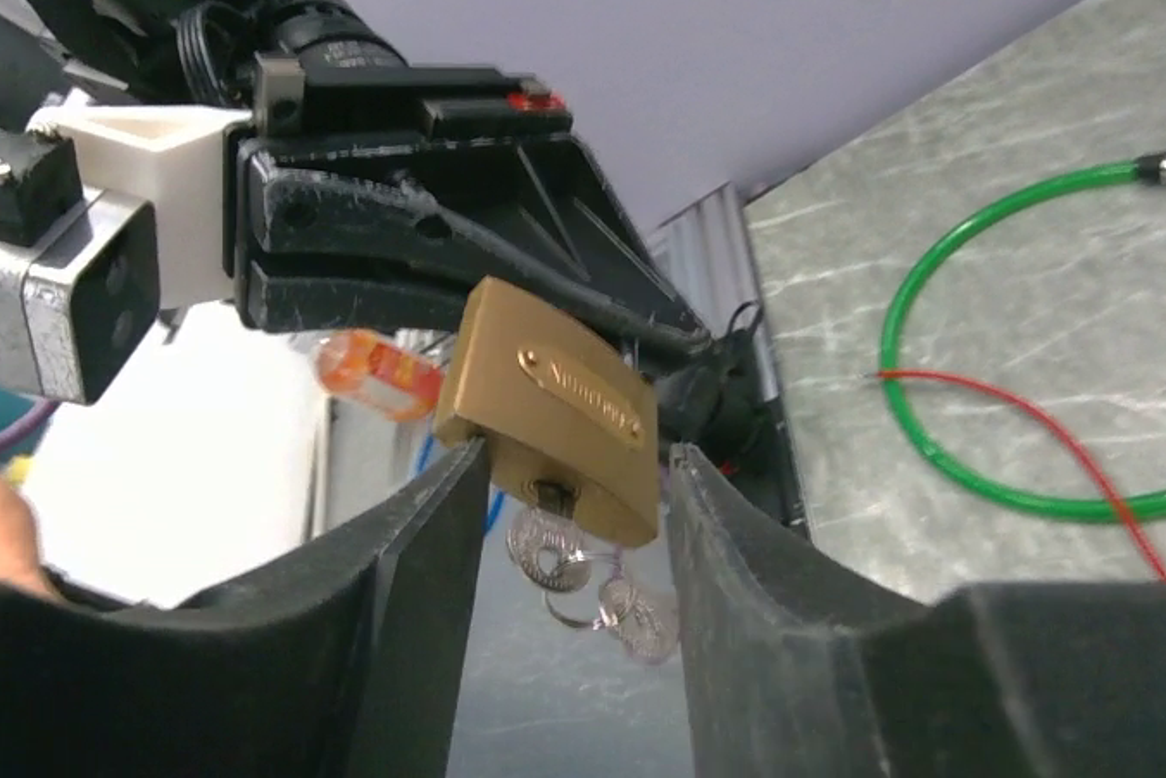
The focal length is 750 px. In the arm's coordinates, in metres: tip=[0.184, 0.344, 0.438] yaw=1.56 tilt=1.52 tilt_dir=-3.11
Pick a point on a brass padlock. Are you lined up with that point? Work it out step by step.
Brass padlock: pixel (544, 390)
Going straight down, the gripper lands at: (1114, 737)
Error right in the image ≈ -0.011 m
Error up in the image ≈ 0.021 m
Image right, in the arm's axes = (cos(yaw), sin(yaw)) = (cos(1.56), sin(1.56)) = (0.011, 1.000)
Image up, in the arm's axes = (-sin(yaw), cos(yaw)) = (-1.000, 0.011)
Move = error right · image right + error up · image up = -0.011 · (0.011, 1.000) + 0.021 · (-1.000, 0.011) = (-0.021, -0.011) m
New position = tip + move = (0.184, 0.344) + (-0.021, -0.011) = (0.163, 0.333) m
Length of the move = √((-0.021)² + (-0.011)²) = 0.024 m
Lined up (within 0.02 m)? 0.024 ≥ 0.02, so no
